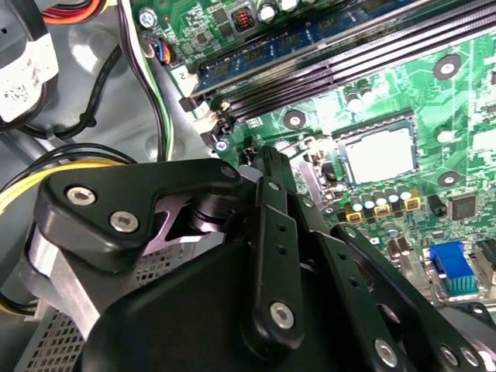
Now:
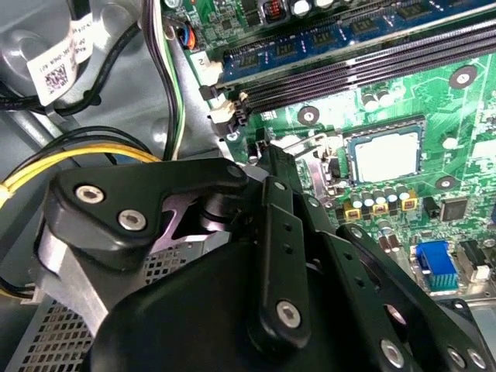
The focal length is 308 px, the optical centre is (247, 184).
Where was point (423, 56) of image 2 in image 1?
[401, 49]
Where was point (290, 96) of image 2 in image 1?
[272, 101]
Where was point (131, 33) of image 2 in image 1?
[115, 55]
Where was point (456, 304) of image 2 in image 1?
[474, 309]
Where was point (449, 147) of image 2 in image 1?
[445, 141]
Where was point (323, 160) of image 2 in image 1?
[315, 164]
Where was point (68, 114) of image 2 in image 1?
[68, 137]
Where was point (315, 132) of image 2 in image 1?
[304, 136]
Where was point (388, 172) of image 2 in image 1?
[385, 171]
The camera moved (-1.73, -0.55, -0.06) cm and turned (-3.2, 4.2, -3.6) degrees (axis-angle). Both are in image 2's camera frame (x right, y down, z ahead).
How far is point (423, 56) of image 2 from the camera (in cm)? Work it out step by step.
Same point in image 1: (401, 49)
Lens distortion: small
Corrected for the turn = (401, 49) rotated by (3.2, -4.2, 3.6) degrees = (386, 42)
Shift in x = 386 - 423 = -37 px
Pixels from centre = 386 - 247 = 139 px
Depth = (focal length × move right - pixels from centre × move ahead) / shift = (308 × (-1.73) - 139 × (-0.06)) / (-37) = (-532.84 - (-8.34)) / (-37) = -524.5 / (-37) = 14.2 cm
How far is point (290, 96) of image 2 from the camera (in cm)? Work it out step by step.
Same point in image 1: (272, 101)
Lens distortion: small
Corrected for the turn = (272, 101) rotated by (3.2, -4.2, 3.6) degrees = (255, 84)
Shift in x = 255 - 290 = -35 px
Pixels from centre = 255 - 247 = 8 px
Depth = (focal length × move right - pixels from centre × move ahead) / shift = (308 × (-1.73) - 8 × (-0.06)) / (-35) = (-532.84 - (-0.48)) / (-35) = -532.36 / (-35) = 15.2 cm
